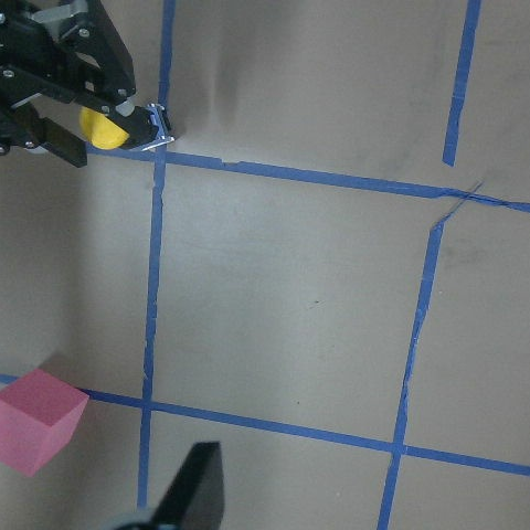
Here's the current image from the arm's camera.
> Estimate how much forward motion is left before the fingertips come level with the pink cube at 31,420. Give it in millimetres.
270 millimetres.
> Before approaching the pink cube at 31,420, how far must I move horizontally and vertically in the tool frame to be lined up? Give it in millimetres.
Left 279 millimetres / down 104 millimetres.
